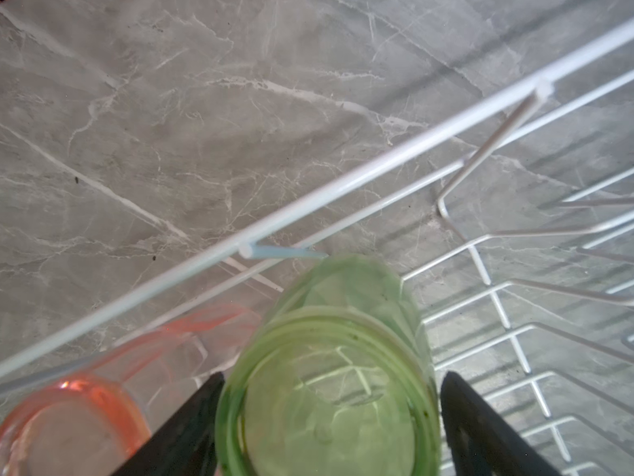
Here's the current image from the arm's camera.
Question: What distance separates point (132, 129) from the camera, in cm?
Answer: Around 21.2 cm.

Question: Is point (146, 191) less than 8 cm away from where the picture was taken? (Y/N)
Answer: N

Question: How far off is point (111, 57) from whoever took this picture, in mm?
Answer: 213 mm from the camera.

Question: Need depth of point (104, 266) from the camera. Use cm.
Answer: Close to 22.0 cm.

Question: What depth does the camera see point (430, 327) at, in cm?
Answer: Point (430, 327) sits about 17.7 cm away.

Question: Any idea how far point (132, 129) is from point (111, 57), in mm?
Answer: Around 53 mm, point to point.

